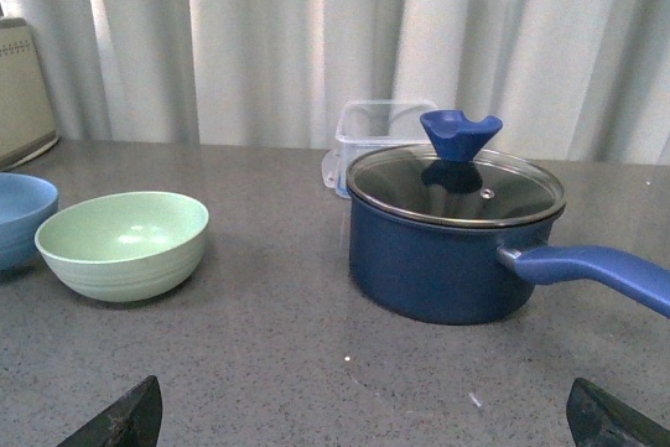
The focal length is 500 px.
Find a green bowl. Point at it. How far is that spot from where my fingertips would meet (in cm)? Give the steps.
Where the fingertips would meet: at (353, 390), depth: about 10.0 cm
Green bowl: at (123, 248), depth: about 46.1 cm
Forward = object depth - fingertip depth = 46.1 - 10.0 = 36.1 cm
Right of the fingertips: about -18.8 cm
Down from the fingertips: about -5.2 cm
Straight-line distance = sqrt(forward^2 + right^2 + down^2) = sqrt(36.1^2 + (-18.8)^2 + (-5.2)^2) = 41.0 cm
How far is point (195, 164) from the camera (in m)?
0.716
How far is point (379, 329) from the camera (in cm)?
37.7
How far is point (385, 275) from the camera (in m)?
0.383
